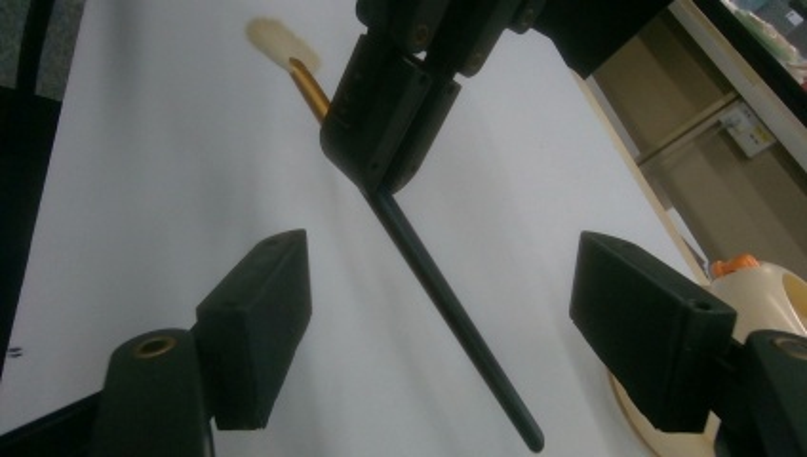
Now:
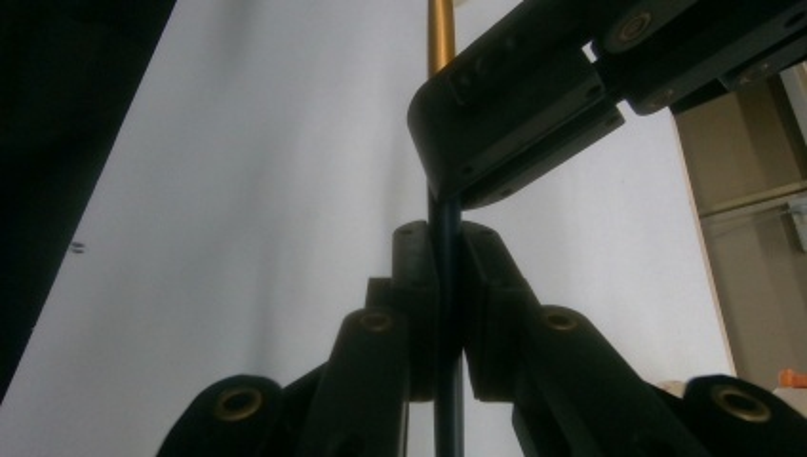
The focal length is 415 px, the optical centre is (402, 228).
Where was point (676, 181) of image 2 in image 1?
[596, 132]
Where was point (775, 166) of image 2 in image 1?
[696, 91]
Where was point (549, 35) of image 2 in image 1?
moved
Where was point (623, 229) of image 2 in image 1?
[555, 189]
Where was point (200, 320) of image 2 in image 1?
hidden
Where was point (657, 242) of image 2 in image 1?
[593, 191]
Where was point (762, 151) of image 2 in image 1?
[680, 81]
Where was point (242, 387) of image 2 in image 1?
on the gripper
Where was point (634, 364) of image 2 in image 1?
hidden
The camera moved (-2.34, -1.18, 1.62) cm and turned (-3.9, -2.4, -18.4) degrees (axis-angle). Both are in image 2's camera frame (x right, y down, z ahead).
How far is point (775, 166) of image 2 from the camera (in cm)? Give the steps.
Match in image 1: (696, 91)
Lens distortion: small
Without the rotation = (696, 91) rotated by (3.9, 2.4, 18.4) degrees = (763, 163)
Shift in x = 763 - 775 = -12 px
Pixels from centre = 763 - 402 = 361 px
Depth = (focal length · move right - pixels from centre · move ahead) / shift = (415 · (-2.34) - 361 · 1.62) / (-12) = (-971.1 - 584.82) / (-12) = -1555.92 / (-12) = 129.7 cm
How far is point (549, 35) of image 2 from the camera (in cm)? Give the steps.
Match in image 1: it moved, so can't triangulate
Depth by eye ≈ 8.4 cm
